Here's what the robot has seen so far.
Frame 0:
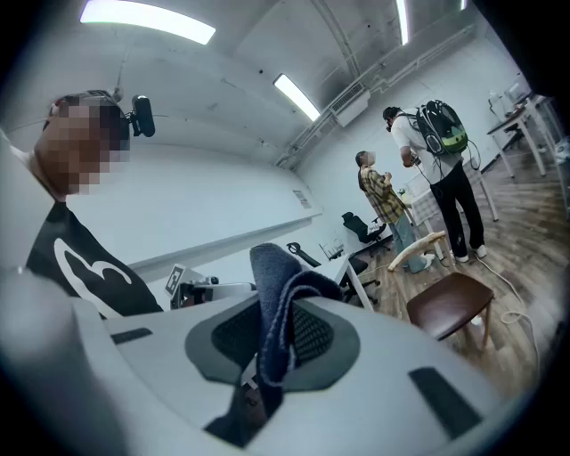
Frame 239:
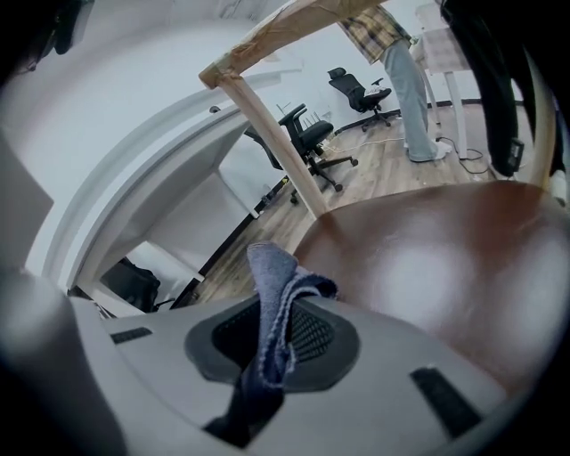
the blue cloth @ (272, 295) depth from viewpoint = 0.09m.
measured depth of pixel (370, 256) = 0.11m.
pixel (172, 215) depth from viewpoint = 1.05m.
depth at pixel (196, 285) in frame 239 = 1.22m.
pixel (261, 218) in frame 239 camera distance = 1.42m.
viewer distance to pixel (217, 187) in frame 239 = 1.26m.
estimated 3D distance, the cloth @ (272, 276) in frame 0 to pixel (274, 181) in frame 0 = 2.76m.
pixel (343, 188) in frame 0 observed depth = 3.05m.
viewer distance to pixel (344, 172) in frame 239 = 1.07m.
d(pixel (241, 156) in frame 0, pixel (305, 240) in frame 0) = 2.00m.
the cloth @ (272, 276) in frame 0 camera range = 0.09m.
